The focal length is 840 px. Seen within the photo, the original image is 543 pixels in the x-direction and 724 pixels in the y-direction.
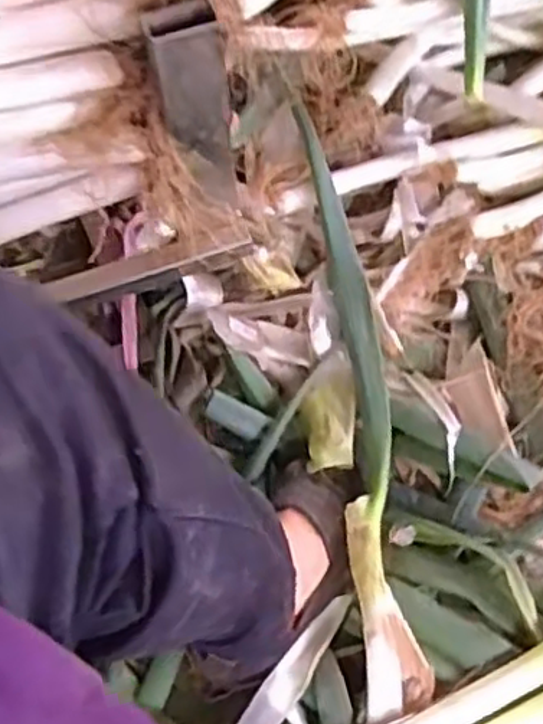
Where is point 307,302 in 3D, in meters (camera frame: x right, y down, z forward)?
(0.033, -0.052, 0.751)

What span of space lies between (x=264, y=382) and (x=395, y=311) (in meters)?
0.138

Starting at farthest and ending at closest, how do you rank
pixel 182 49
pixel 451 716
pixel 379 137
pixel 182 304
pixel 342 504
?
pixel 379 137 > pixel 182 304 > pixel 342 504 > pixel 451 716 > pixel 182 49

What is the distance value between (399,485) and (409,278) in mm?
193

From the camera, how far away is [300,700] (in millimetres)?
602

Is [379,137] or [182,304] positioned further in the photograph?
[379,137]

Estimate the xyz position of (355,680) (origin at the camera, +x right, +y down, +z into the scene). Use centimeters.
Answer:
(6.3, 24.1, 61.5)

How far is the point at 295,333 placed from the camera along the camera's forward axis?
0.751 meters

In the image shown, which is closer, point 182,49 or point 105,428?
point 105,428

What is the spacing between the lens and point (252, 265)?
70.3cm

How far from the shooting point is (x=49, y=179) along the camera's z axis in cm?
56.6

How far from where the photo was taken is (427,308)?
76.3 centimetres

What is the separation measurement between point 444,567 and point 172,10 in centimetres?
44.1

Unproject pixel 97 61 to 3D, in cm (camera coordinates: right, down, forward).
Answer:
(-10.1, -17.7, 52.3)

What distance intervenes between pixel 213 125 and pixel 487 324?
12.90 inches

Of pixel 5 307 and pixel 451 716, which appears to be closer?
pixel 5 307

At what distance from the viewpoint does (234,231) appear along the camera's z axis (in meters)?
0.611

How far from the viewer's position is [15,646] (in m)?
0.254

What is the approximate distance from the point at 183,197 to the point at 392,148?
32.4 cm

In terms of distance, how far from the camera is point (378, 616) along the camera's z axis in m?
0.618

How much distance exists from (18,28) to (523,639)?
0.532 metres

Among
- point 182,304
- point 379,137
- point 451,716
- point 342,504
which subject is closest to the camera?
point 451,716

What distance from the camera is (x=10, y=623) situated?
0.254 m
